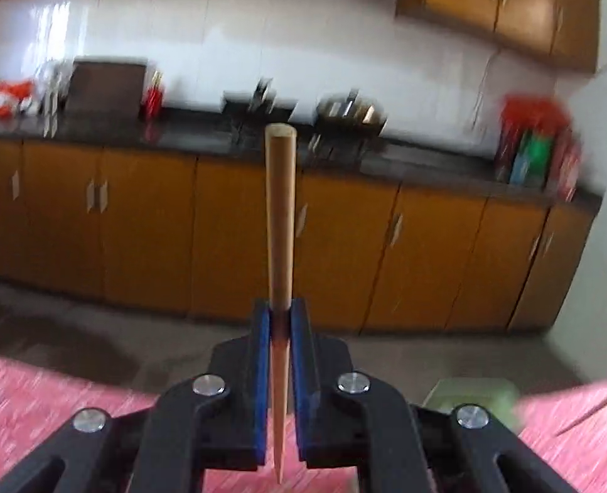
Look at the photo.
Who's closer to the camera, pixel (336, 453) or the red flowered tablecloth at (2, 423)?
Pixel (336, 453).
Please tell me the depth of pixel (189, 304) as seen from the camera.
1.48 m.
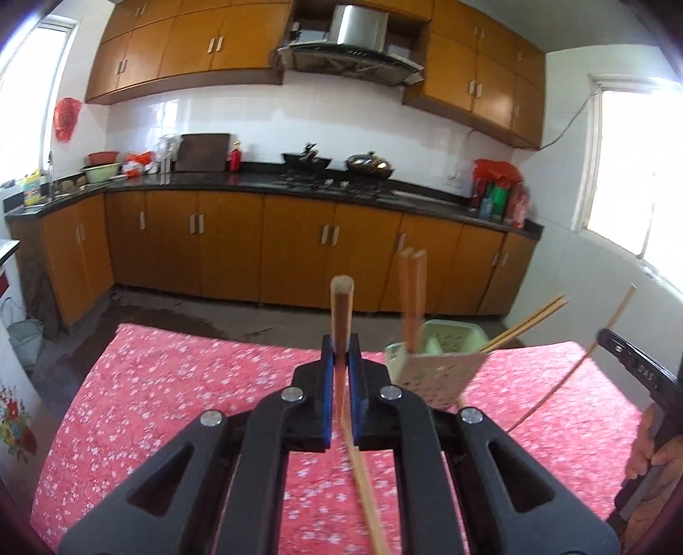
Who's closer to the camera, the pale green perforated utensil holder at (439, 371) or the cloth at (319, 491)?
The cloth.
Please tell me the depth of the counter at (170, 384) as seen from the camera.
0.30 m.
